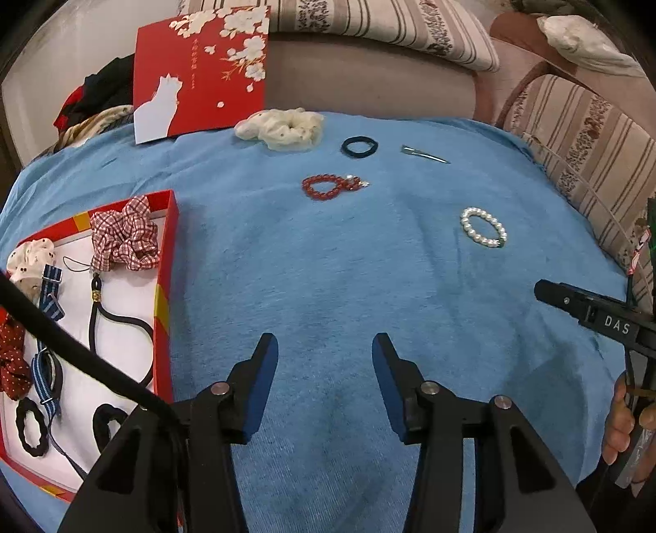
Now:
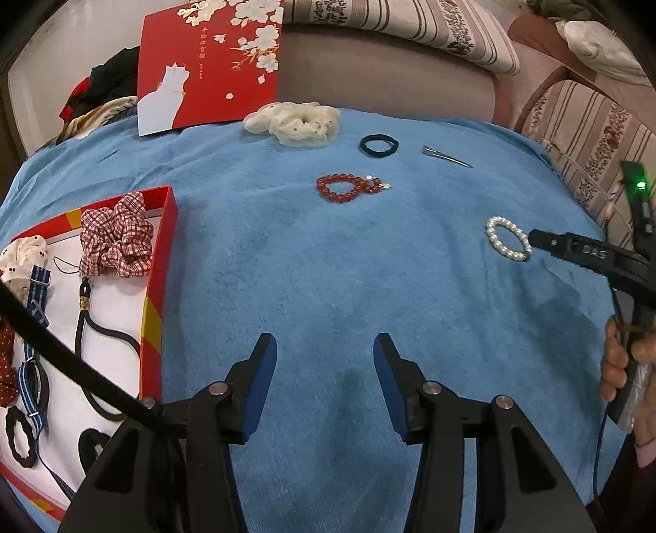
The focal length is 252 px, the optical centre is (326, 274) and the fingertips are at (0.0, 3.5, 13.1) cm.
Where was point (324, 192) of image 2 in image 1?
[309, 191]
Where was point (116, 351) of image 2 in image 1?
[129, 335]
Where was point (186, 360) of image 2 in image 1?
[191, 343]
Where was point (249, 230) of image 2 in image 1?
[244, 227]
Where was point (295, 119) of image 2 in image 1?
[282, 125]
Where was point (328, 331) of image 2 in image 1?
[318, 321]
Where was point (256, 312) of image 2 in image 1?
[254, 300]
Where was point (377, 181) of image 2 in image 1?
[357, 179]
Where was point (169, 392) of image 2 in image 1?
[178, 370]
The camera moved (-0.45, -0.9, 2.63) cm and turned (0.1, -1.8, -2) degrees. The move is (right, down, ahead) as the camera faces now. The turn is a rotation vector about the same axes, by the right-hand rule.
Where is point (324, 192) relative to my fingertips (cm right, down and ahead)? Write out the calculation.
Match in image 1: (309, 191)
Lens distortion: small
Without the rotation = (309, 191) rotated by (-0.1, 1.8, 2) degrees = (320, 191)
Shift in x = 320 - 324 = -4 px, too small to triangulate
Depth by eye ≈ 22.5 cm
Right of the camera ≈ -0.1 cm
Down from the camera ≈ -7.7 cm
Offset = (right, down, depth) - fingertips = (-0.1, -7.7, 22.5) - (0.0, 3.5, 13.1) = (-0.1, -11.2, 9.4) cm
Would the fingertips close on that exact spot? no
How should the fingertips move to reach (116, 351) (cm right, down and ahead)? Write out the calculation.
Match in image 1: (129, 335)
Lens distortion: too large to triangulate
Depth by eye ≈ 11.6 cm
Right of the camera ≈ -13.7 cm
Down from the camera ≈ 5.0 cm
Offset = (right, down, depth) - fingertips = (-13.7, 5.0, 11.6) - (0.0, 3.5, 13.1) = (-13.7, 1.5, -1.5) cm
Would the fingertips close on that exact spot? no
